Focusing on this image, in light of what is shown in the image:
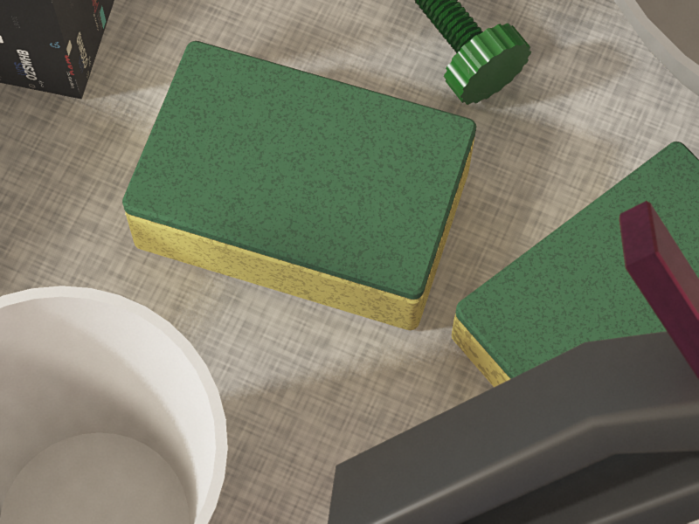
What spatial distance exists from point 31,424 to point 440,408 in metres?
0.124

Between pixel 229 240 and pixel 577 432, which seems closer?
pixel 577 432

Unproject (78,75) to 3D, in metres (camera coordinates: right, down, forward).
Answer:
(-0.089, -0.061, 0.523)

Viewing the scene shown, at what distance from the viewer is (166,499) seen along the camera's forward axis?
47.7 centimetres

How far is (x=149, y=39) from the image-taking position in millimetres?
544

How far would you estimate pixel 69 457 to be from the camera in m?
0.481

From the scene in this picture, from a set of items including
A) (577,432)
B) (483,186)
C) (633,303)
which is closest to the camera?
(577,432)

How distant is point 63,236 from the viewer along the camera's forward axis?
20.26 inches

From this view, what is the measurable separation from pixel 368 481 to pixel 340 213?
0.196 m

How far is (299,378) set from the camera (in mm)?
496

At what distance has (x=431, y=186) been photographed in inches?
19.13

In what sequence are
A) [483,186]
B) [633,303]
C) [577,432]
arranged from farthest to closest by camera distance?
[483,186] > [633,303] > [577,432]

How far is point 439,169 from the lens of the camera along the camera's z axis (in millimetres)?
488

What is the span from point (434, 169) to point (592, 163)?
6.7 centimetres

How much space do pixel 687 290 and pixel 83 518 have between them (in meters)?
0.263

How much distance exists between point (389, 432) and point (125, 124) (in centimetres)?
13.8

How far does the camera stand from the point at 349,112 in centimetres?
49.6

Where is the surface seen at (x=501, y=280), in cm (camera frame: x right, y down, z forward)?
(4.6, 0.6, 48.1)

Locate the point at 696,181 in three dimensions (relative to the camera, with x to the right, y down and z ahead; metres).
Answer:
(0.108, -0.025, 0.495)

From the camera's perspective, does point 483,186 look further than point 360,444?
Yes

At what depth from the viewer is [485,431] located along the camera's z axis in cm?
28.4

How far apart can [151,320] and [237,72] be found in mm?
115
